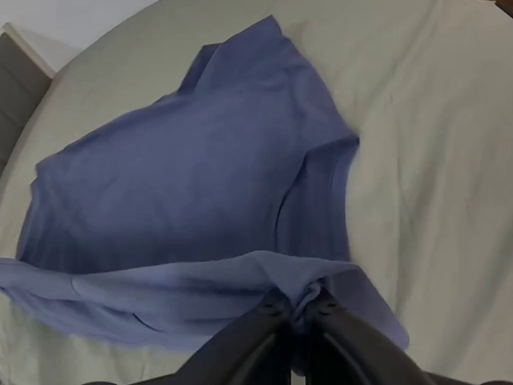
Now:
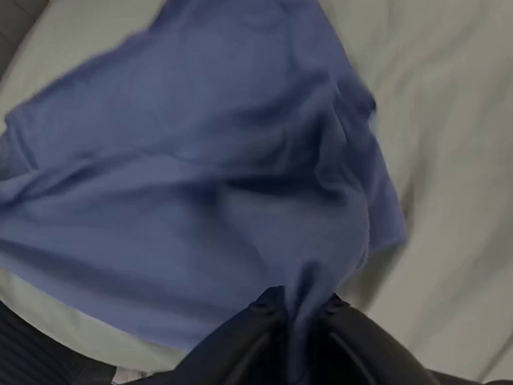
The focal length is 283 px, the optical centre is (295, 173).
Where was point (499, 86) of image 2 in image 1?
[503, 264]
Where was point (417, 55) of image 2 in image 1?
[428, 242]
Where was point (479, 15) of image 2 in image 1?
[488, 176]
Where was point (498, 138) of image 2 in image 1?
[497, 319]
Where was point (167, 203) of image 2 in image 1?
hidden
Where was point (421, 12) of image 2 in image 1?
[433, 183]
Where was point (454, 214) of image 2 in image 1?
out of view
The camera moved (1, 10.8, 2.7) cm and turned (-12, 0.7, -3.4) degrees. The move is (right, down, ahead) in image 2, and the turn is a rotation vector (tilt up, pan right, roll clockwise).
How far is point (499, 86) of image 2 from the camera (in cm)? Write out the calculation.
Same point in image 1: (503, 264)
Lens distortion: too large to triangulate
Depth by eye ≈ 16.7 cm
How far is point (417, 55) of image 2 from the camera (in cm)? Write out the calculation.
Same point in image 1: (428, 242)
Lens distortion: too large to triangulate
Depth by eye ≈ 19.3 cm
